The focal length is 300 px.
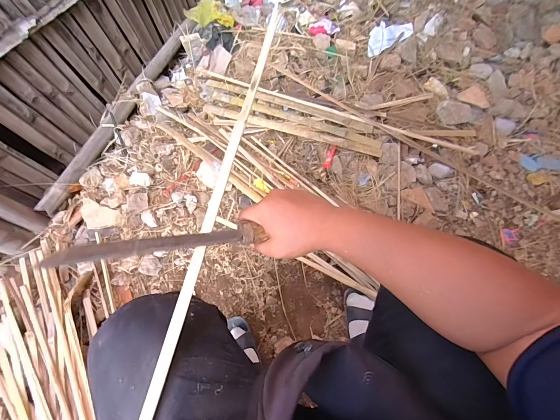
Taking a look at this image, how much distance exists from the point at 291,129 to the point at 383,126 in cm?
27.2

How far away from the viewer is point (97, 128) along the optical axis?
0.90 m

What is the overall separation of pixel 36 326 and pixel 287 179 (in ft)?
2.30

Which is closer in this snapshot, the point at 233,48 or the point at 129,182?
the point at 129,182

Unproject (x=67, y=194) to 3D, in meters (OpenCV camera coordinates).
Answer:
(-0.584, -0.042, 0.823)

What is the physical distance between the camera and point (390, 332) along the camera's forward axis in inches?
14.67

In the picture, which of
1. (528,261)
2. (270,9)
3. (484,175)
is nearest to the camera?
(528,261)

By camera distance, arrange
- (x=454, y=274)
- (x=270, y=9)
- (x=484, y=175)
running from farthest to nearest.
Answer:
(x=270, y=9) → (x=484, y=175) → (x=454, y=274)

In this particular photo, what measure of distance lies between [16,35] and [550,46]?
1.51 meters

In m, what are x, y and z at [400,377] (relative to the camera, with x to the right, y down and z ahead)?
(0.127, 0.178, 0.317)

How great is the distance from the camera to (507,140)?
0.89m

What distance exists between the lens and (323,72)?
1.02m

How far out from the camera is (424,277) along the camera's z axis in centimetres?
30.1

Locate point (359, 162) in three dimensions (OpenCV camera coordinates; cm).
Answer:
(23.7, -14.2, 88.6)

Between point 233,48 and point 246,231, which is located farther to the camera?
point 233,48

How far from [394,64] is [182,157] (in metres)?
0.76

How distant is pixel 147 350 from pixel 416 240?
33.8cm

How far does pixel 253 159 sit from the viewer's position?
0.86 metres

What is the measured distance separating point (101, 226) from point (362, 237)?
75.1 cm

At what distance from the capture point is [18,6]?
666mm

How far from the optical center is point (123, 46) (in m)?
0.93

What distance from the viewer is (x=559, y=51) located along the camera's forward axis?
3.108 ft

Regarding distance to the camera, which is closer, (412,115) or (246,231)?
(246,231)
